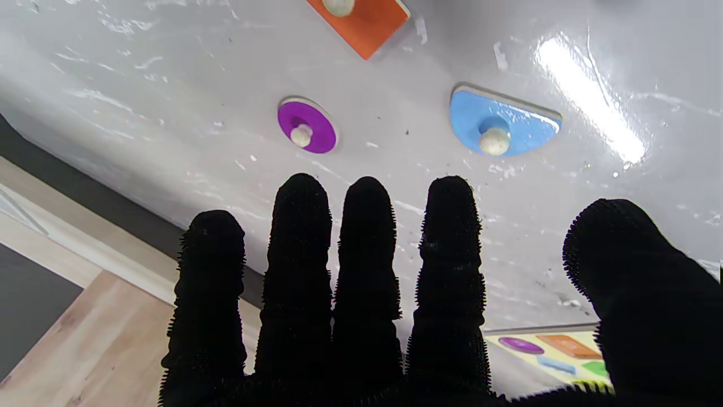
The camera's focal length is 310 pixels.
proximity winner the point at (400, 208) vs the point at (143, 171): the point at (400, 208)
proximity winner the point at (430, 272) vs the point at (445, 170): the point at (430, 272)
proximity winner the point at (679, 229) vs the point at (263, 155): the point at (679, 229)
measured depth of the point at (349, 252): 9.7 cm
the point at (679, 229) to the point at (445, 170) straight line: 12.4 cm
